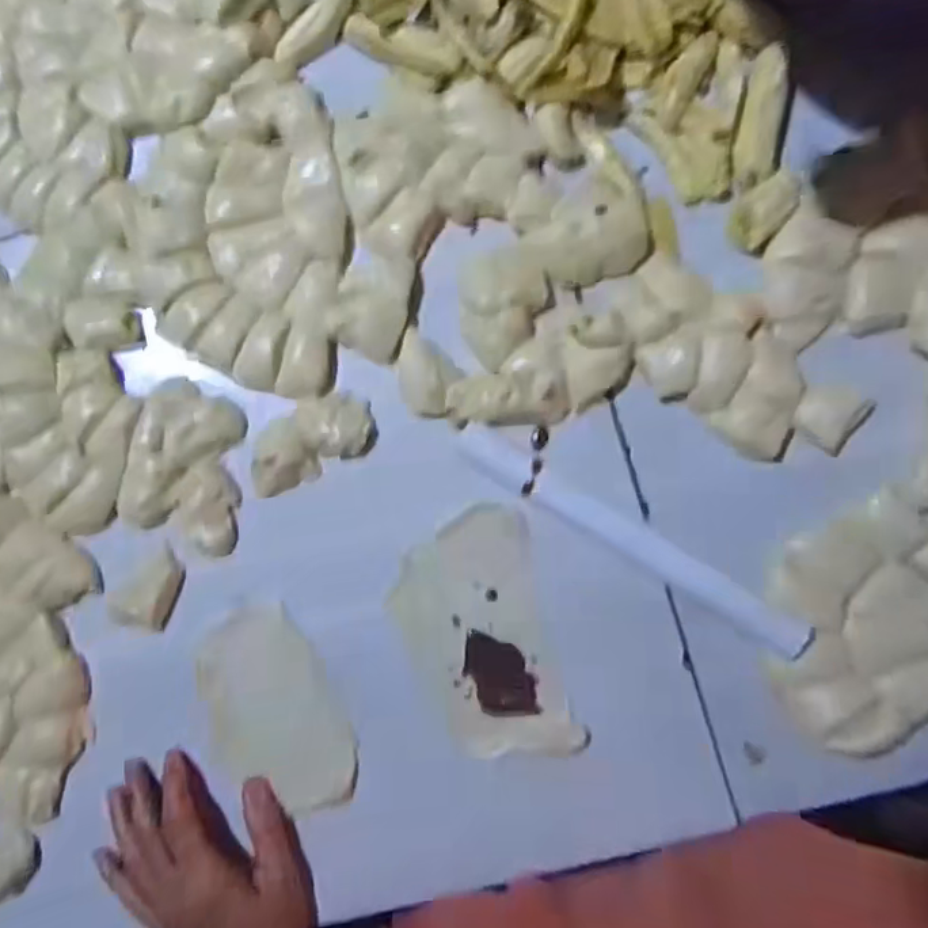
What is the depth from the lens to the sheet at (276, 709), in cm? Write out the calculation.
Edges: (235, 610), (315, 811)
Actual size across the view ≈ 14.0 cm
Size in pixels = sqrt((315 - 235)^2 + (811 - 610)^2) = 216 px
Focal length ≈ 770 px
Distance = focal length * actual size / size in pixels = 770 * 14.0 / 216 = 49.9 cm
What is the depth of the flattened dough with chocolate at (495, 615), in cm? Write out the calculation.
Edges: (471, 506), (544, 755)
Actual size across the view ≈ 16.3 cm
Size in pixels = sqrt((544 - 471)^2 + (755 - 506)^2) = 259 px
Distance = focal length * actual size / size in pixels = 770 * 16.3 / 259 = 48.5 cm
